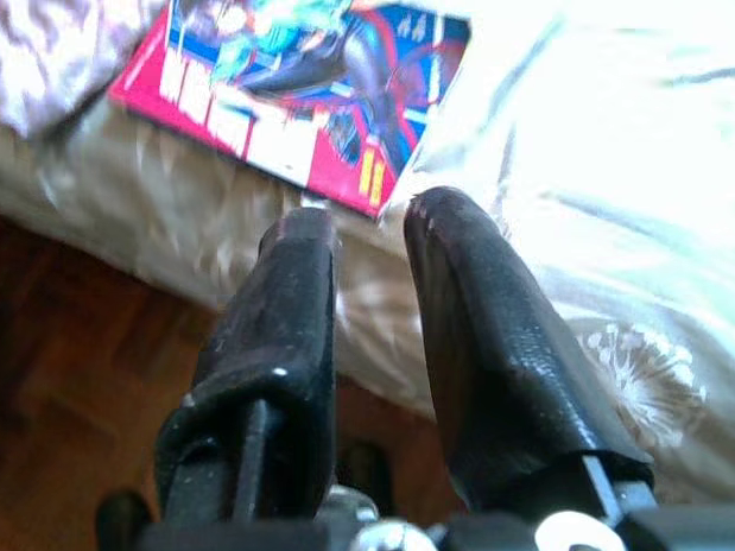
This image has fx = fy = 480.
Input: Guess how far pixel (670,407) is from the lens. I need it in millimeters. No need to be exact. Write numbers in words.
Output: Two hundred seventy-eight millimetres.
Input: Tell me the distance between pixel (226,380) and pixel (717,75). I need it in millimeters. No need to be exact. Write numbers in words.
Output: Three hundred eighty-four millimetres.
Input: Estimate depth: pixel (226,380). I need it in millimeters. No need to be exact. Write numbers in words.
Output: Sixty-nine millimetres.
Input: How far back from the lens is pixel (188,138)? I need it in millimeters. No need to be exact. Write numbers in words.
Output: Three hundred nine millimetres.
Input: From the viewpoint of this shot, is pixel (245,170) under 380 millimetres away?
Output: Yes.
Input: the camera and pixel (527,276) less than 200 millimetres apart?
Output: Yes.
